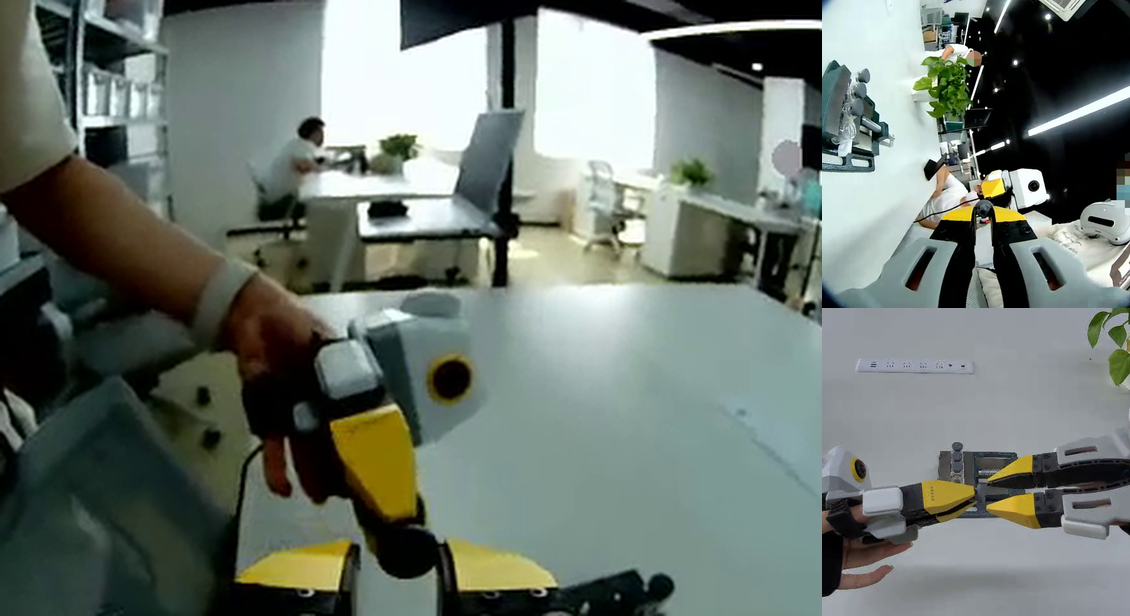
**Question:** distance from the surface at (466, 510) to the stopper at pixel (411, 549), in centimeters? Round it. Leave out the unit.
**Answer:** 26

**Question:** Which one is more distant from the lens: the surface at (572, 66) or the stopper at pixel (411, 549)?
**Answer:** surface at (572, 66)

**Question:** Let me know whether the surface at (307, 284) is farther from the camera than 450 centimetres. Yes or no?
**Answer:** no

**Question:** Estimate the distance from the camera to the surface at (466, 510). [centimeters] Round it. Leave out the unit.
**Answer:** 37

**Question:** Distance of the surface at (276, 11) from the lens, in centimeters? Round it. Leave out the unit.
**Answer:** 356

